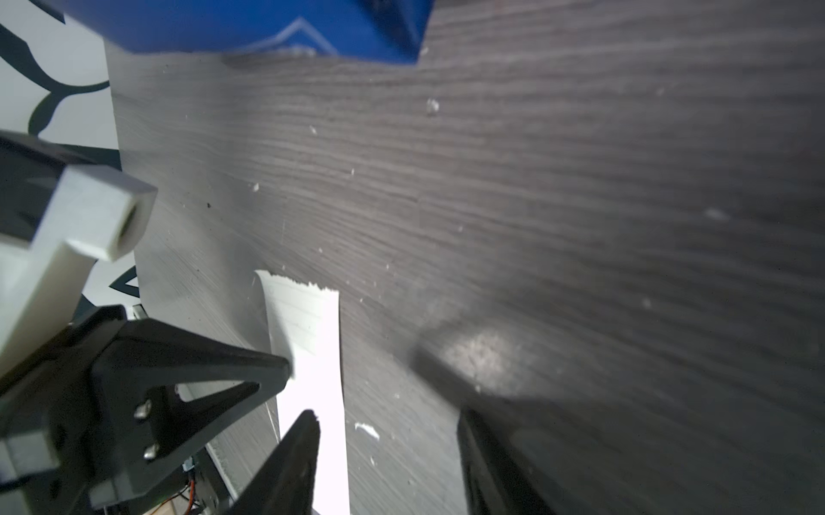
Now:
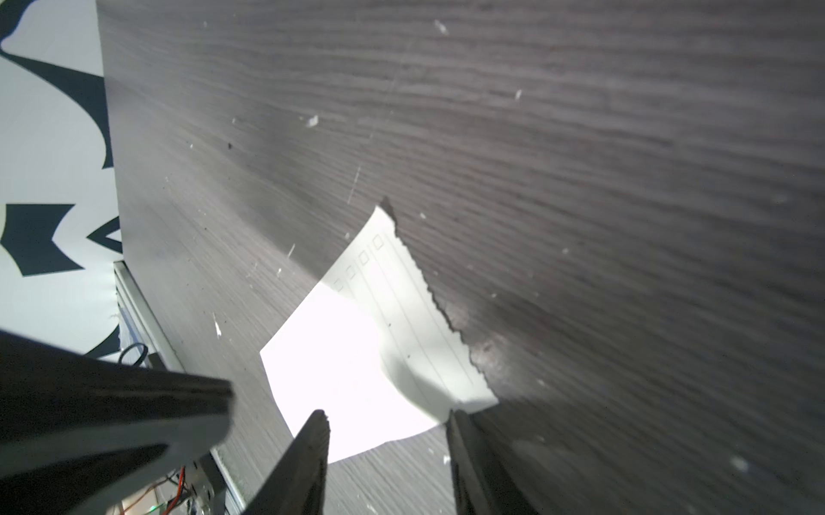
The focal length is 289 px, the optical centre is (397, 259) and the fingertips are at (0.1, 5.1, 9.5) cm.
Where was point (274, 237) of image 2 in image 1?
[242, 273]
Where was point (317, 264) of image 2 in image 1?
[269, 290]
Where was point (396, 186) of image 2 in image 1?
[304, 230]
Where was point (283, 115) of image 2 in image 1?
[238, 183]
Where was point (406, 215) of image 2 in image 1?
[312, 250]
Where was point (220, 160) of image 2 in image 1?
[203, 216]
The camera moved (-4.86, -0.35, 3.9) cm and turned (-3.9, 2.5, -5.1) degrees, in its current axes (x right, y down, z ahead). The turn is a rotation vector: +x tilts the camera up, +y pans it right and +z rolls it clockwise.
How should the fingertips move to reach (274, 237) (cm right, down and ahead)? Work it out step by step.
In image 1: (242, 273)
Lens distortion: small
With the camera's turn undone = (242, 273) rotated by (3.9, -2.5, 5.1) degrees = (225, 239)
Parallax in x = 225 − 274 = -49 px
Pixels from centre = 225 − 397 = -172 px
Depth = (focal length × move right − pixels from centre × move ahead) ÷ parallax = (289 × (-4.86) − (-172) × 3.9) ÷ (-49) = (-1404.54 − (-670.8)) ÷ (-49) = -733.74 ÷ (-49) = 15.0 cm
Right of the camera = (x − centre x) × depth ÷ focal length = (274 − 397) × 15.0 ÷ 289 = -6.4 cm
Down from the camera = (y − centre y) × depth ÷ focal length = (237 − 259) × 15.0 ÷ 289 = -1.1 cm
From the fingertips = (right, down, depth) − fingertips = (-6.4, -1.1, 15.0) − (0.1, 5.1, 9.5) = (-6.5, -6.2, 5.5) cm
Between the fingers? no
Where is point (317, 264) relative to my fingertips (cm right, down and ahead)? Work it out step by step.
In image 1: (269, 290)
Lens distortion: small
With the camera's turn undone = (269, 290) rotated by (3.9, -2.5, 5.1) degrees = (253, 258)
Parallax in x = 253 − 317 = -64 px
Pixels from centre = 253 − 397 = -144 px
Depth = (focal length × move right − pixels from centre × move ahead) ÷ parallax = (289 × (-4.86) − (-144) × 3.9) ÷ (-64) = (-1404.54 − (-561.6)) ÷ (-64) = -842.94 ÷ (-64) = 13.2 cm
Right of the camera = (x − centre x) × depth ÷ focal length = (317 − 397) × 13.2 ÷ 289 = -3.7 cm
Down from the camera = (y − centre y) × depth ÷ focal length = (264 − 259) × 13.2 ÷ 289 = 0.2 cm
From the fingertips = (right, down, depth) − fingertips = (-3.7, 0.2, 13.2) − (0.1, 5.1, 9.5) = (-3.8, -4.9, 3.7) cm
Between the fingers? no
